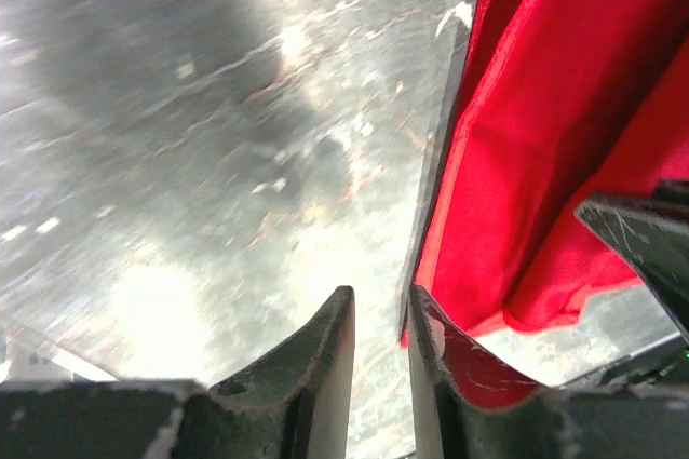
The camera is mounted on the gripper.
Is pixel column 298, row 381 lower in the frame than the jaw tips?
Yes.
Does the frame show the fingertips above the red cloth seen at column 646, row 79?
No.
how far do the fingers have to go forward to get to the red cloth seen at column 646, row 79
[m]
0.076 meters.
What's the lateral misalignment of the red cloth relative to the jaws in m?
0.102 meters right.
